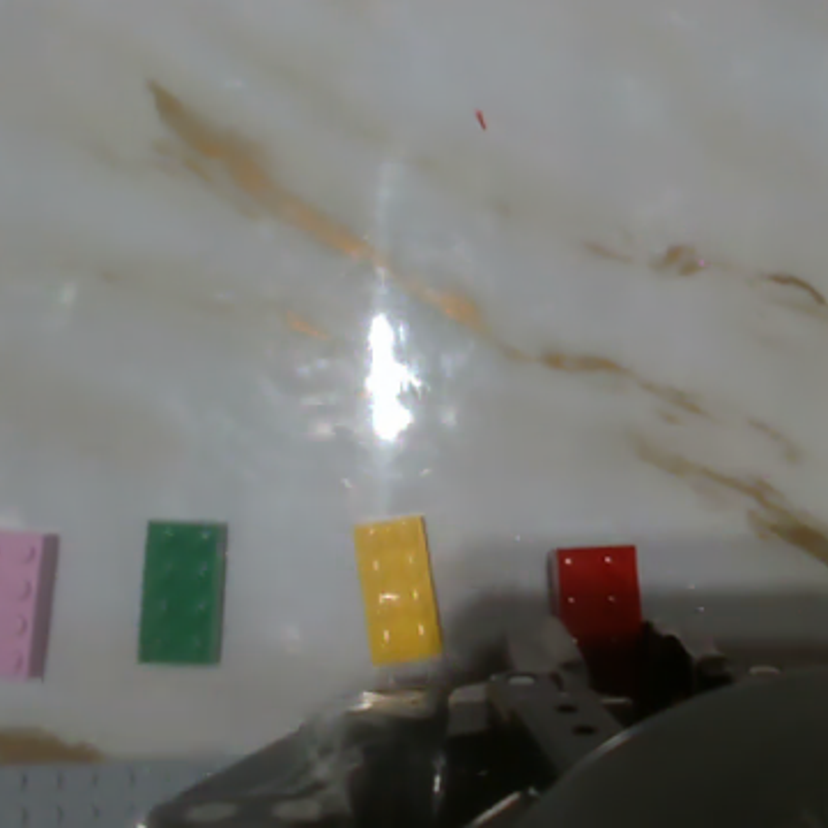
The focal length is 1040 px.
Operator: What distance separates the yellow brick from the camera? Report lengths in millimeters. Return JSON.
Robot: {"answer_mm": 233}
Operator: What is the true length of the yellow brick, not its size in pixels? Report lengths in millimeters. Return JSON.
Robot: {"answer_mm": 32}
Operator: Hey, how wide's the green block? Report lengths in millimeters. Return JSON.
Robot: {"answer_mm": 17}
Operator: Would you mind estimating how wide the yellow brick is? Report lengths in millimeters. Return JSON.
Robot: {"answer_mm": 15}
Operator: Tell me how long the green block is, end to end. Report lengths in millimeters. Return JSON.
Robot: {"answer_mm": 31}
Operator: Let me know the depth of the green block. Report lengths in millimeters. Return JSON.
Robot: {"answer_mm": 232}
